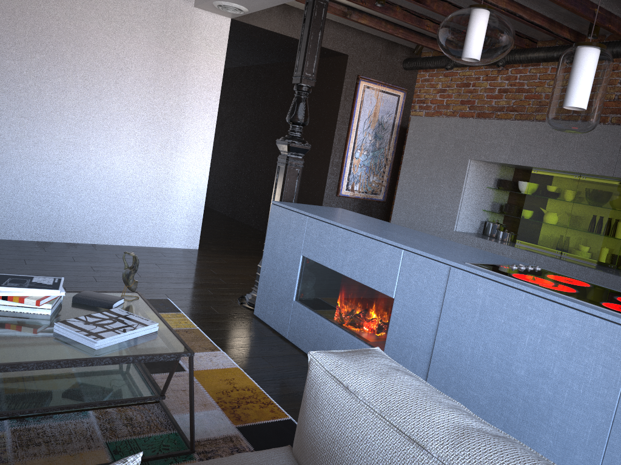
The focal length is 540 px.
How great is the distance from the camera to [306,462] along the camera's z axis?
1381 mm

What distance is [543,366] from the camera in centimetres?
196

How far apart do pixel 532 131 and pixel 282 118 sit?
12.3 ft

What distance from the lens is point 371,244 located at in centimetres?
281

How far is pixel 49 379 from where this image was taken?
203 cm

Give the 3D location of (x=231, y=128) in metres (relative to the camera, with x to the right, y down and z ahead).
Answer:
(-1.31, -1.78, 8.89)

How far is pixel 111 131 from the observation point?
5.08m

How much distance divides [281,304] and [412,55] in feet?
14.7

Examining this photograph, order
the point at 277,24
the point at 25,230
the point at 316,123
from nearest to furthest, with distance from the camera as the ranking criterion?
the point at 25,230, the point at 277,24, the point at 316,123

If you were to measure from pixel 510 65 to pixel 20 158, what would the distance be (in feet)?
16.2

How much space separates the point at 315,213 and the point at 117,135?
2.68 meters

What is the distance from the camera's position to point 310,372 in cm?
149

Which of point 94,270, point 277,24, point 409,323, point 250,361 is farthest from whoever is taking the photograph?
point 277,24

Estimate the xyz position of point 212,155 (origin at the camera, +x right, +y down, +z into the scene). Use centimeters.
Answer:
(-173, -142, 948)

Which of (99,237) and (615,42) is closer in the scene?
(615,42)

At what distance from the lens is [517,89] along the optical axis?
18.5ft

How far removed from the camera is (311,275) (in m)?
3.30

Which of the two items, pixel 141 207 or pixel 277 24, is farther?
pixel 277 24

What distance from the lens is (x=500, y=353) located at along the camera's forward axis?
2.12 m

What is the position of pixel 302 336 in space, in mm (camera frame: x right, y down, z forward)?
(-50, 621, 3303)

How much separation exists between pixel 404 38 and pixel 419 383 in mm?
5173

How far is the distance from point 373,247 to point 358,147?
3.97 meters
